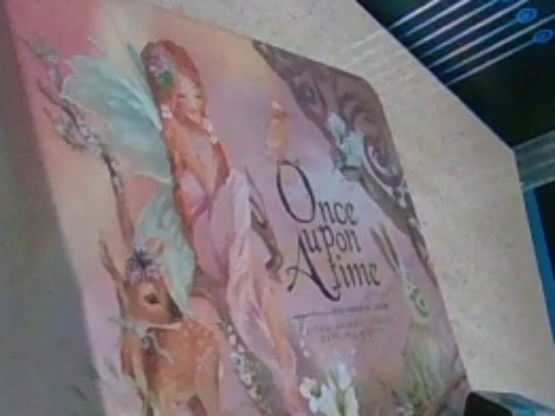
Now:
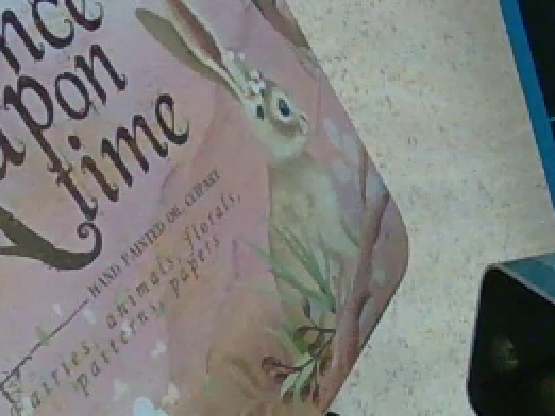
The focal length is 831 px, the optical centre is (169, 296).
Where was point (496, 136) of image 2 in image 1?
[533, 376]
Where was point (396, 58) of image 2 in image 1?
[465, 299]
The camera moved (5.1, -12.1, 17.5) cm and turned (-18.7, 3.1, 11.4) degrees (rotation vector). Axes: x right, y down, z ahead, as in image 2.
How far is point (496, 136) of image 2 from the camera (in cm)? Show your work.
In image 1: (533, 376)
Lens distortion: small
With the camera's turn undone = (533, 376) rotated by (18.7, -3.1, -11.4) degrees = (474, 33)
Disparity in y = 33 - 136 = -103 px
Pixels from centre = 33 - 296 = -263 px
Depth = (focal length × move down - pixels from centre × move ahead) / disparity = (831 × (-12.1) - (-263) × 17.5) / (-103) = (-10055.1 - (-4602.5)) / (-103) = -5452.6 / (-103) = 52.9 cm
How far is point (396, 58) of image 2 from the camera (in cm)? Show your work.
In image 1: (465, 299)
Lens distortion: small
With the camera's turn undone = (465, 299) rotated by (18.7, -3.1, -11.4) degrees = (399, -36)
Disparity in y = -36 - 58 = -94 px
Pixels from centre = -36 - 296 = -332 px
Depth = (focal length × move down - pixels from centre × move ahead) / disparity = (831 × (-12.1) - (-332) × 17.5) / (-94) = (-10055.1 - (-5810)) / (-94) = -4245.1 / (-94) = 45.2 cm
